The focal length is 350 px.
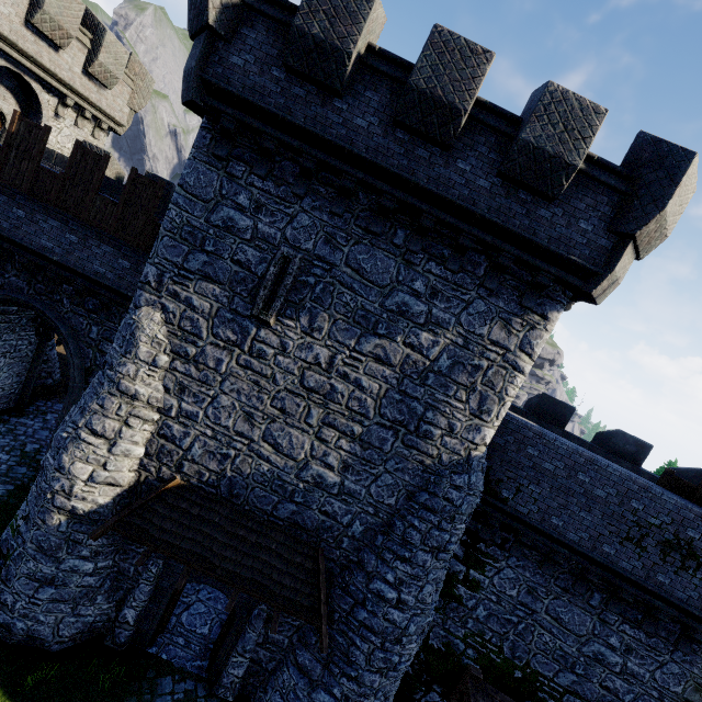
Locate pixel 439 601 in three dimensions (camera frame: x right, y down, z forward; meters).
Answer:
(2.87, 8.13, 11.39)

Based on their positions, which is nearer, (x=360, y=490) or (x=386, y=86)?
(x=386, y=86)

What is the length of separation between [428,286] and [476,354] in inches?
80.7

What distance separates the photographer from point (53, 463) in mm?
8867

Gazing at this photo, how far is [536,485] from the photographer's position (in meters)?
10.2

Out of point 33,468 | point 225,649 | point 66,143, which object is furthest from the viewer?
point 66,143

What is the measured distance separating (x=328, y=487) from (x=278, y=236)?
6.49m

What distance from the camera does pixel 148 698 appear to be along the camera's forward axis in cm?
909

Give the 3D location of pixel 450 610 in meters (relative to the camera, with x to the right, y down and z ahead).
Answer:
(3.20, 8.37, 11.33)

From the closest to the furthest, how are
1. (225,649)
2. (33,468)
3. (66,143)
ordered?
1. (225,649)
2. (33,468)
3. (66,143)

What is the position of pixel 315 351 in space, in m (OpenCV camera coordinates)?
(-0.89, 0.01, 8.77)

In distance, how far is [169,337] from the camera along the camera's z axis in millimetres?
8883

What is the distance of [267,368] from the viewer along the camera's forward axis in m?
8.88

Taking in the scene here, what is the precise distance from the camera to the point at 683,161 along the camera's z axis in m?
7.02

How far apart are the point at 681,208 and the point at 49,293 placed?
18170mm

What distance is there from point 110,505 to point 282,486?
14.7 ft

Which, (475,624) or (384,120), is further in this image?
(475,624)

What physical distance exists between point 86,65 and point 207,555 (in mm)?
19427

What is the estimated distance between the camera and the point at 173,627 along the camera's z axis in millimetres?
10898

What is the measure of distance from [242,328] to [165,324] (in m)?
1.99

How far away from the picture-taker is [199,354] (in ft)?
29.2

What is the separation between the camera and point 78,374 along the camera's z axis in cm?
1237

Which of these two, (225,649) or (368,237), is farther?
(225,649)
